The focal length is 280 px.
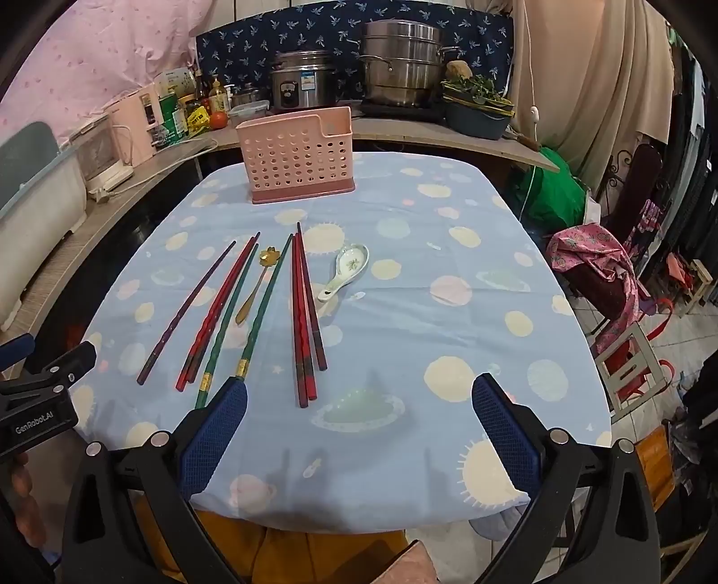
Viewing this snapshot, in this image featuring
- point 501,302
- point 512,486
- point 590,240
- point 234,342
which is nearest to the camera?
point 512,486

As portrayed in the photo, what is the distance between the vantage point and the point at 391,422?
209 mm

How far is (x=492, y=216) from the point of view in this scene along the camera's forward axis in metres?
0.418

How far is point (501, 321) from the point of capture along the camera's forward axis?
10.69 inches

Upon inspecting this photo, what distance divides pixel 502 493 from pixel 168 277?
1.520ft

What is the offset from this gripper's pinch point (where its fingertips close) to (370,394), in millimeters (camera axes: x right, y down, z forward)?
(7, 42, 97)

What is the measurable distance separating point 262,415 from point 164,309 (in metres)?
0.202

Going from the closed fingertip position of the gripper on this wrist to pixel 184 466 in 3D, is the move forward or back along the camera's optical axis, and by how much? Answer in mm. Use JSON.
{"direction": "back", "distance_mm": 73}

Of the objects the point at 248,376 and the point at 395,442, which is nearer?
the point at 395,442

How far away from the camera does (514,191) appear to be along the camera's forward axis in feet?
2.774

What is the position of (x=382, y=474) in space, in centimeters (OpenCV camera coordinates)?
(1.6, 13.0, 18.1)

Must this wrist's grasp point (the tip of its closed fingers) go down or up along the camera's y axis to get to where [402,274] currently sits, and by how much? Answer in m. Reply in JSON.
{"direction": "up", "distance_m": 0.068}

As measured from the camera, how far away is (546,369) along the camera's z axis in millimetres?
231

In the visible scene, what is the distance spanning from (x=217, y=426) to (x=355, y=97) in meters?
1.379

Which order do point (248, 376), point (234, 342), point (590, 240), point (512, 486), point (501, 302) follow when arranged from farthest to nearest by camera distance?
1. point (590, 240)
2. point (501, 302)
3. point (234, 342)
4. point (248, 376)
5. point (512, 486)

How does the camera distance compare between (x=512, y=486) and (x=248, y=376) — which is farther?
(x=248, y=376)

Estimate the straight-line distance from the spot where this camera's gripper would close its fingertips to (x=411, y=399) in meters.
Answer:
0.112

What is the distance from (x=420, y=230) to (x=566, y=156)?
1.231m

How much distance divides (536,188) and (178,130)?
129.0cm

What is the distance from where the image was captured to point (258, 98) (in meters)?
0.896

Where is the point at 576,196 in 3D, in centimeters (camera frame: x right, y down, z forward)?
(82.8, -40.5, 76.9)

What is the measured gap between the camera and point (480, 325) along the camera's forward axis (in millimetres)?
269

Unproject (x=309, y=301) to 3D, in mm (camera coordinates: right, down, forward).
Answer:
(-54, -1, 292)

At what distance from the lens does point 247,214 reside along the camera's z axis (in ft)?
1.398

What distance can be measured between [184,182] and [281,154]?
508 mm

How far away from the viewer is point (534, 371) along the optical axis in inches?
9.09

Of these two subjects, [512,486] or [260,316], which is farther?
[260,316]
